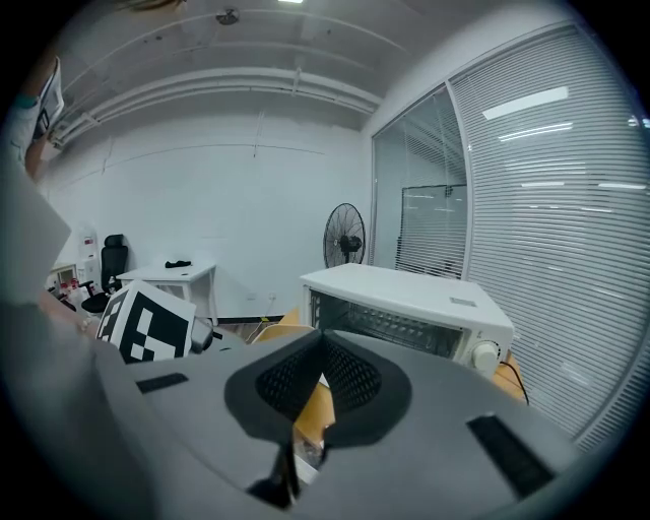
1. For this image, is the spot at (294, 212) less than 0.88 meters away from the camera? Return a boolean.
False
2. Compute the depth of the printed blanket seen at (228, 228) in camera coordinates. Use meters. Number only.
Printed blanket not visible.
